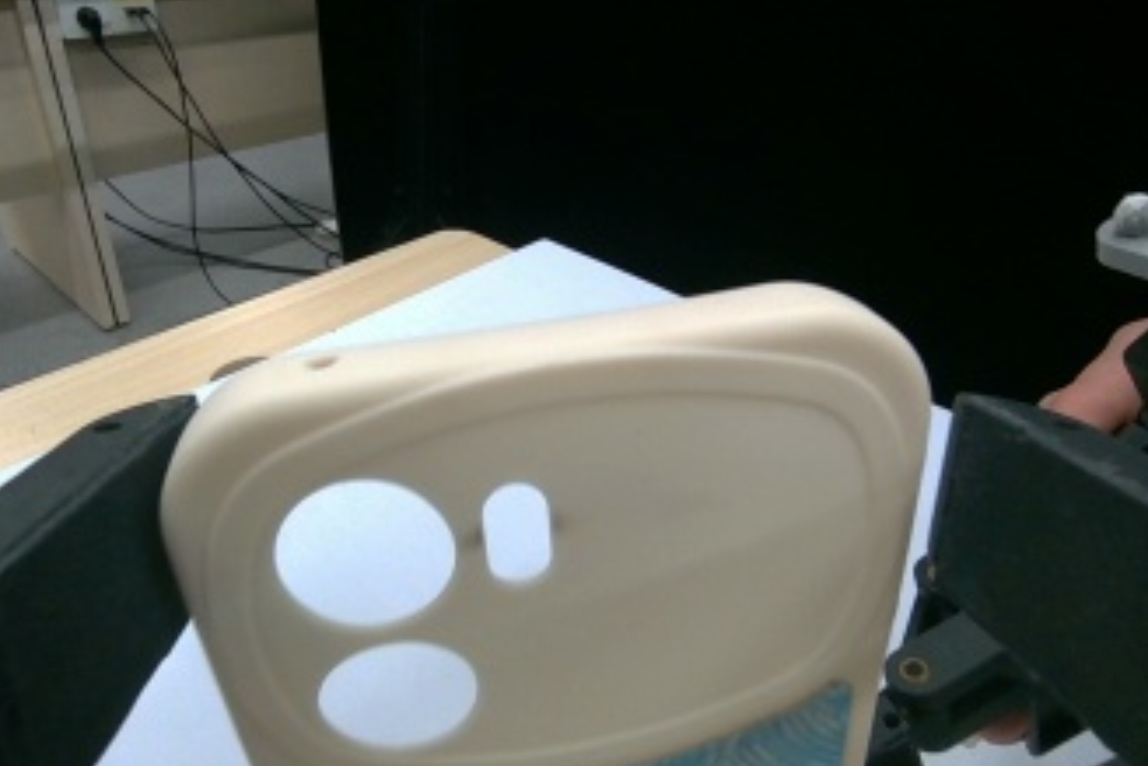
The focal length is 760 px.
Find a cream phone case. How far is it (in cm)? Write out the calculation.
Position in the image: (554, 596)
Endpoints: (169, 537), (908, 532)
Apparent span = √((908 - 169)² + (537 - 532)²) = 739 px
Real span ≈ 8.4 cm
Depth = focal length × real span / apparent span = 760 × 8.4 / 739 = 8.6 cm
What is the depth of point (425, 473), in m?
0.080
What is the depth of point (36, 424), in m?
0.404
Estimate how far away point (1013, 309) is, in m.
0.830
